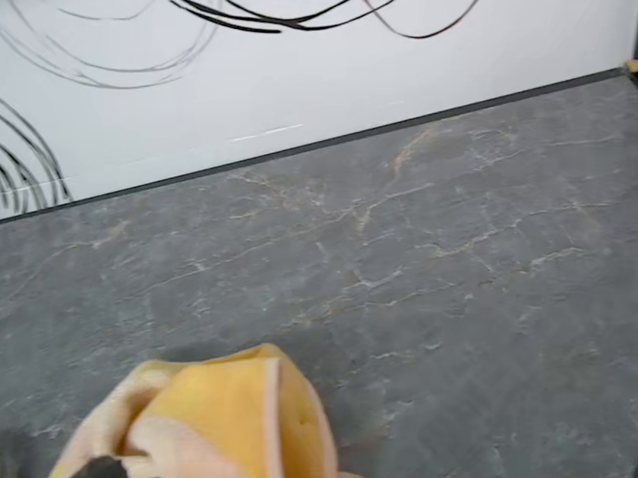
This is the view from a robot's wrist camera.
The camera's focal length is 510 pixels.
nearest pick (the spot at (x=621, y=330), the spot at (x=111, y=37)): the spot at (x=621, y=330)
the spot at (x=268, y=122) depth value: 521 mm
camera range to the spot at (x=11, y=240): 528 mm
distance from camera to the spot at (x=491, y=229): 375 mm
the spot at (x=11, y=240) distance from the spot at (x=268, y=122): 265 mm
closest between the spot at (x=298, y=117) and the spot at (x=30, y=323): the spot at (x=30, y=323)
